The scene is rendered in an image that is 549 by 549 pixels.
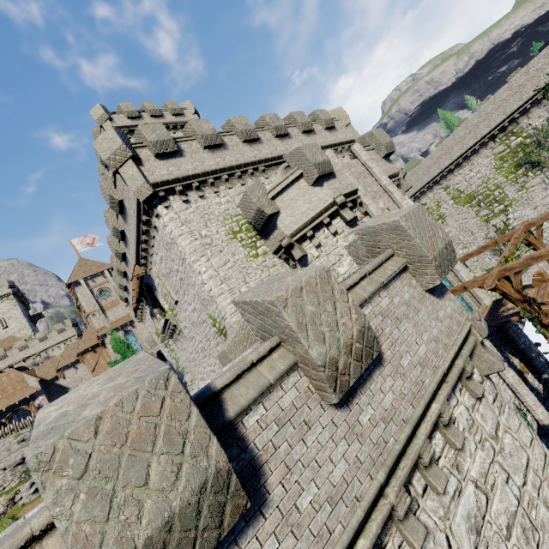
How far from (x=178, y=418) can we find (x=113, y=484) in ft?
2.37

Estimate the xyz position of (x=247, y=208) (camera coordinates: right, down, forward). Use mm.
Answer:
(-1418, -3489, 14406)

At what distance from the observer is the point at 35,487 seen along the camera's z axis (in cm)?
2384

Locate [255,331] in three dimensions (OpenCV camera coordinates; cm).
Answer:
(-35, 102, 492)

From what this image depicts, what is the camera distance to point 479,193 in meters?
32.9

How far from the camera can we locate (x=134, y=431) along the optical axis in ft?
8.92

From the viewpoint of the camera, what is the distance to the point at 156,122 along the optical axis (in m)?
30.2

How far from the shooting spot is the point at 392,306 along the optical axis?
5848 mm

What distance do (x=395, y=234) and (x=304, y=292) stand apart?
349cm

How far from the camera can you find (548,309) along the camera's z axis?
1111 cm

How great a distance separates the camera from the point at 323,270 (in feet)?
15.6

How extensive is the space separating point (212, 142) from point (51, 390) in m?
45.6

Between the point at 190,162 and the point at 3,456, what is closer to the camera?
the point at 190,162

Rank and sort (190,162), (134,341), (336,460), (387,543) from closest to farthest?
(336,460), (387,543), (190,162), (134,341)

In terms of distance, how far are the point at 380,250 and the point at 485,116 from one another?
3415 centimetres

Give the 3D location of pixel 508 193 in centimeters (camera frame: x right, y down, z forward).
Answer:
(2645, -917, 3106)

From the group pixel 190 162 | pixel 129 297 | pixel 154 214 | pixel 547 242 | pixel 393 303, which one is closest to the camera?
pixel 393 303

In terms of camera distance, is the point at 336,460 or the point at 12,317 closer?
the point at 336,460

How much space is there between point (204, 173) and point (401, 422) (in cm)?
1491

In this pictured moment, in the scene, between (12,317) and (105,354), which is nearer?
(105,354)

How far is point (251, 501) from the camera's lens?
330 cm

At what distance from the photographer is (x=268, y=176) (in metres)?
18.0

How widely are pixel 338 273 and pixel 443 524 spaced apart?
34.0 ft
